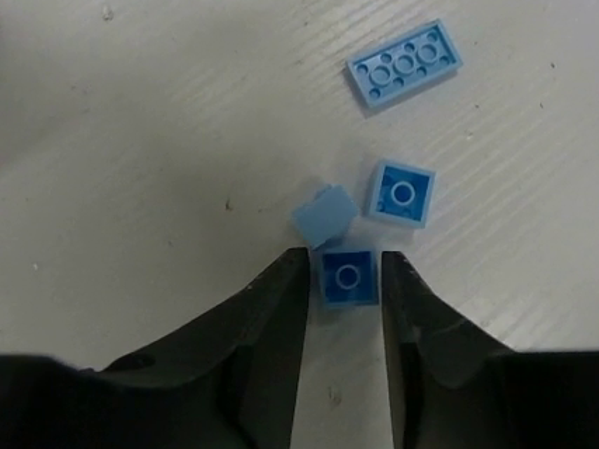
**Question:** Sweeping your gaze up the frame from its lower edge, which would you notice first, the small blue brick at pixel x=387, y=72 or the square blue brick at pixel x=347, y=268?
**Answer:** the square blue brick

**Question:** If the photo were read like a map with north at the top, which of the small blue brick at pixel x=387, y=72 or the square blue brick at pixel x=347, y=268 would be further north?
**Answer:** the small blue brick

